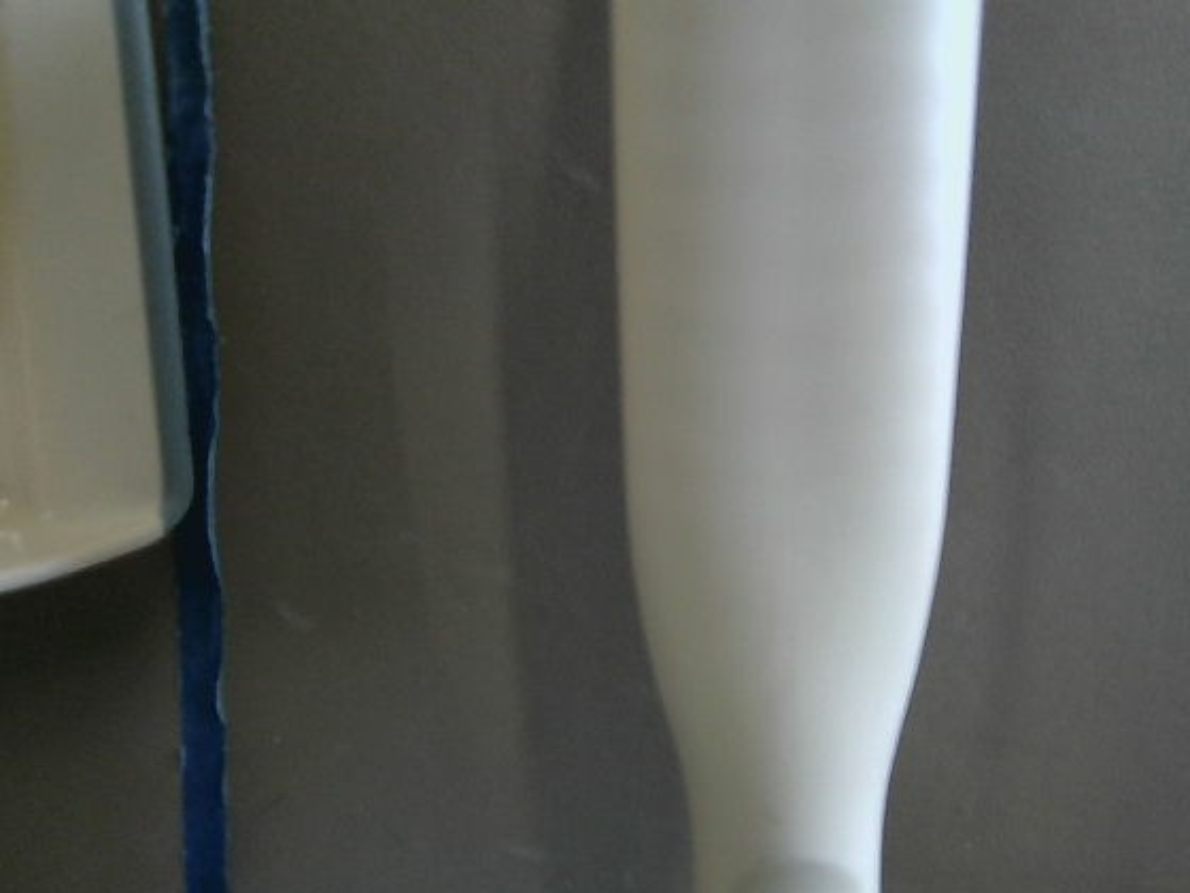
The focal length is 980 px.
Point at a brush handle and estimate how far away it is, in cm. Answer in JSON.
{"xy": [795, 81], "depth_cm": 10.4}
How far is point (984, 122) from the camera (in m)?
0.189
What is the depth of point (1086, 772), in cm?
21.0
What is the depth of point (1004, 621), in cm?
20.5
